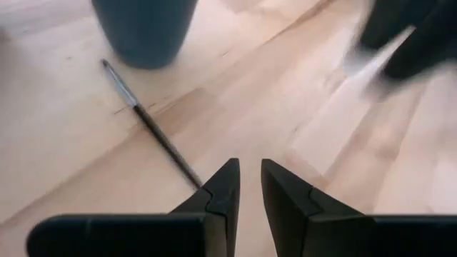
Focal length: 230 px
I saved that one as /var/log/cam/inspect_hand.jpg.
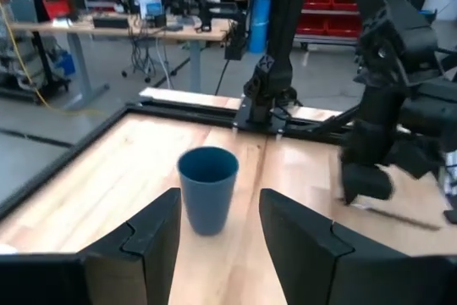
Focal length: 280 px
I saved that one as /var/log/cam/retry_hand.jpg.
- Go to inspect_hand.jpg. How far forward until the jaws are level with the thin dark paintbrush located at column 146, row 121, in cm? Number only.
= 7.5
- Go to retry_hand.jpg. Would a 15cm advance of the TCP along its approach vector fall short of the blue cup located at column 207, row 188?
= Yes
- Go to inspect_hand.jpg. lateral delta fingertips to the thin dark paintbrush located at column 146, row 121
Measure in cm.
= 7.6 to the left
